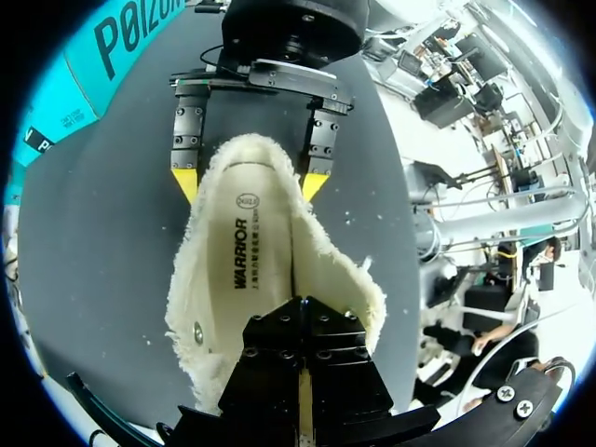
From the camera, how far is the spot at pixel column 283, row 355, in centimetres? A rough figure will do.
Around 7 cm.
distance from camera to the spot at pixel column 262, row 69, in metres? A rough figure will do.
Around 0.09 m.
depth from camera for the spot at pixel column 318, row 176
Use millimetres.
Around 151 mm.
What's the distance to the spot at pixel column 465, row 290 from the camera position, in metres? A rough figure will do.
Around 1.39 m.
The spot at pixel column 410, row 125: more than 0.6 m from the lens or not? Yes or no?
Yes.
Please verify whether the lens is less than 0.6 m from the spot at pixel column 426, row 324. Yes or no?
No.
